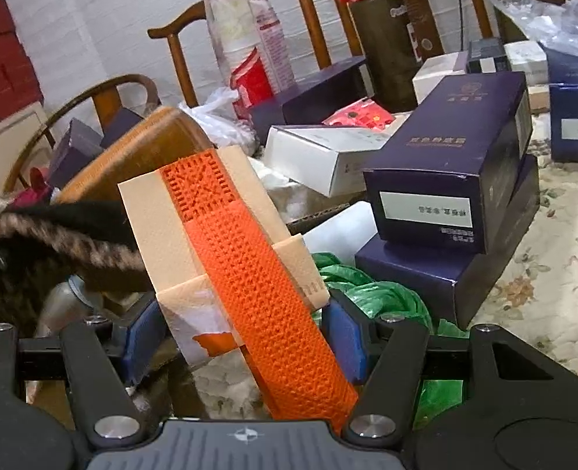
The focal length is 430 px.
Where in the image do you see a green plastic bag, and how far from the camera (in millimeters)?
(373, 296), 188 millimeters

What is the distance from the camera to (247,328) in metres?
0.11

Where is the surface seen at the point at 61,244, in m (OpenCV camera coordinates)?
(-0.099, 0.006, 0.173)

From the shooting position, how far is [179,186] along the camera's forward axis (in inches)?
5.52

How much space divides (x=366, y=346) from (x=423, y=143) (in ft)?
0.44

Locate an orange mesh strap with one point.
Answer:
(227, 250)

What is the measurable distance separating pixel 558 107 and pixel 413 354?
10.21 inches

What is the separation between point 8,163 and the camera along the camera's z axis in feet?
4.37

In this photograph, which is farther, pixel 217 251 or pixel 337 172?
pixel 337 172

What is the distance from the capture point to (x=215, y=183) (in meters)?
0.14

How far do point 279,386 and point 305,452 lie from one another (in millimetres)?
54

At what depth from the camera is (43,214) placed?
0.17m

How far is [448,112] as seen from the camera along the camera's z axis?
0.715 feet

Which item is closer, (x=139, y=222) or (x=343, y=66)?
(x=139, y=222)

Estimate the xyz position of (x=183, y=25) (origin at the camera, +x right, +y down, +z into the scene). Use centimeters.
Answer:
(-27.0, -54.5, 102.4)

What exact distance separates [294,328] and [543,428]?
0.07 meters

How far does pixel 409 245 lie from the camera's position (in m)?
0.21

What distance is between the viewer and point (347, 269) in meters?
0.22

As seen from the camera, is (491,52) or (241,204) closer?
(241,204)
